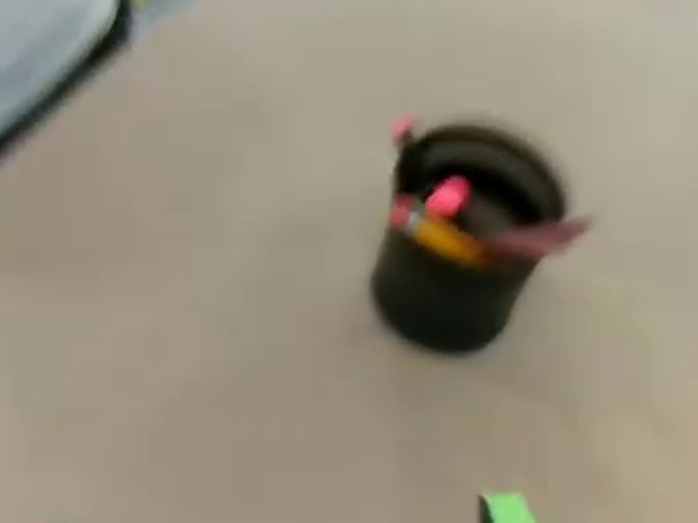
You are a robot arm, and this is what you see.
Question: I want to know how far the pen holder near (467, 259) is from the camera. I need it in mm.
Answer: 323 millimetres

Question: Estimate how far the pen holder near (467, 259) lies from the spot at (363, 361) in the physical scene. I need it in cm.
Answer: 10.2 centimetres

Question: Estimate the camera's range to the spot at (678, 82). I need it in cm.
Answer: 54.3 centimetres

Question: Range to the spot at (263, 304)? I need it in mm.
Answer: 410 millimetres

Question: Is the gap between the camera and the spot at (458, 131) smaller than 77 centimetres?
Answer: yes

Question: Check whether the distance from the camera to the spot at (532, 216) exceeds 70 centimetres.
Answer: no

